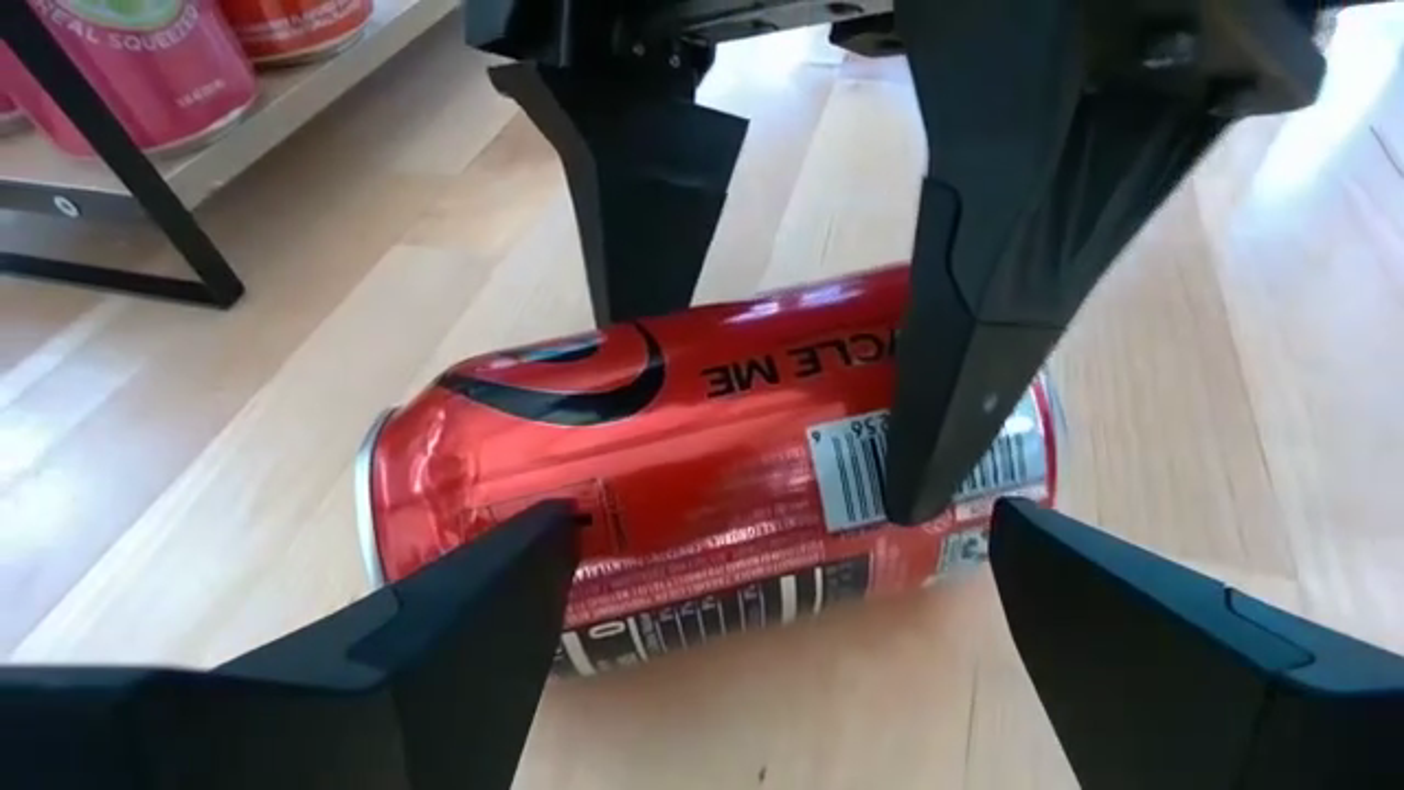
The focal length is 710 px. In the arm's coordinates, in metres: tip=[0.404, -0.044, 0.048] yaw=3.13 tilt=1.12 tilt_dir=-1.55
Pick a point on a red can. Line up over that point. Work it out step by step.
Red can: pixel (275, 36)
Spot straight below the gripper: (773, 564)
Gap right in the image ≈ -0.163 m
Gap up in the image ≈ 0.201 m
Image right, in the arm's axes = (cos(yaw), sin(yaw)) = (cos(3.13), sin(3.13)) = (-1.000, 0.012)
Image up, in the arm's axes = (-sin(yaw), cos(yaw)) = (-0.012, -1.000)
Move = gap right × image right + gap up × image up = -0.163 × (-1.000, 0.012) + 0.201 × (-0.012, -1.000) = (0.161, -0.203) m
Goal = tip + move = (0.404, -0.044) + (0.161, -0.203) = (0.565, -0.247) m
Length of the move = √(0.161² + (-0.203)²) = 0.259 m
Already lined up (within 0.02 m)? 0.259 ≥ 0.02, so no
